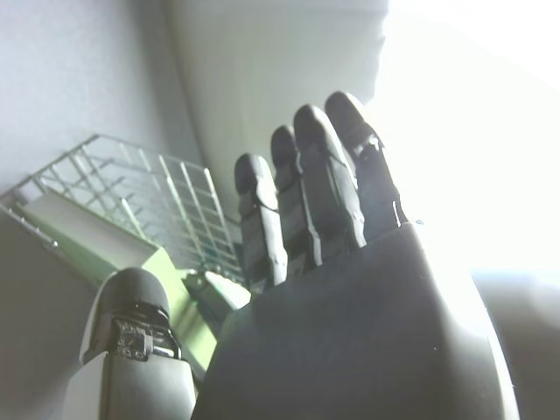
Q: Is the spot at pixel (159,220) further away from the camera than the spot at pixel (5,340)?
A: yes
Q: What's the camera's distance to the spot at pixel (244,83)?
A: Looks like 14.9in.
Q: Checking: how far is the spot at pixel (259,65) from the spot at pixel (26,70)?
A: I'd say 9.1in.
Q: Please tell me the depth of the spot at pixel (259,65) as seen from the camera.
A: 14.1in from the camera.
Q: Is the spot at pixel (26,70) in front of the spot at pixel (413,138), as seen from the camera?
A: yes
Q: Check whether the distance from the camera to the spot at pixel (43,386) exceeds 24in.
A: no
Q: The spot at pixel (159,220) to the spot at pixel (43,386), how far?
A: Estimated: 9.3in.
